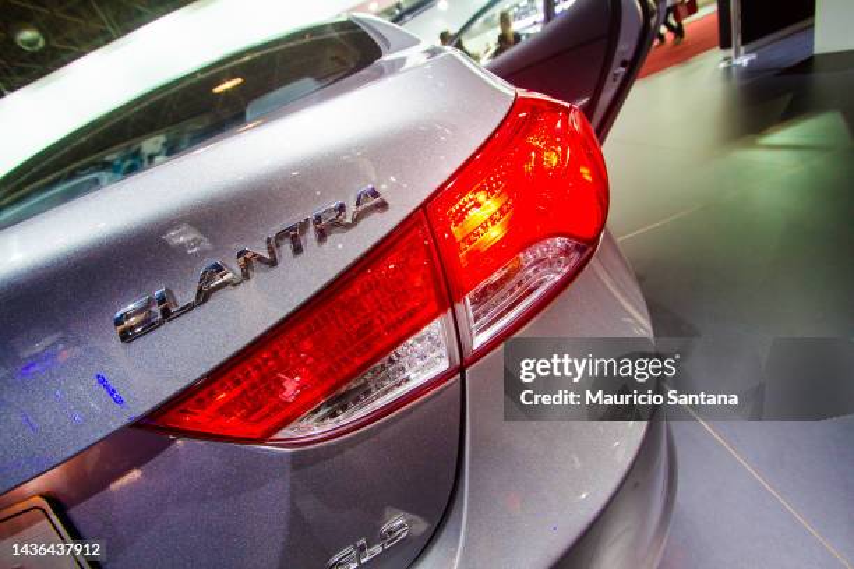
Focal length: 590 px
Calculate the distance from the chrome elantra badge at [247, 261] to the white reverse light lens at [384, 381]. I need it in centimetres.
about 16.5 centimetres
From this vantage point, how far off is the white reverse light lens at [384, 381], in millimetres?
about 552 millimetres
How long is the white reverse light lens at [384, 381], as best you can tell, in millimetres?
about 192 millimetres
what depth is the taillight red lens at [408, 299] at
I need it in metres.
about 0.536 metres
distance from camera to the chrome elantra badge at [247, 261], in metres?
about 0.497 metres
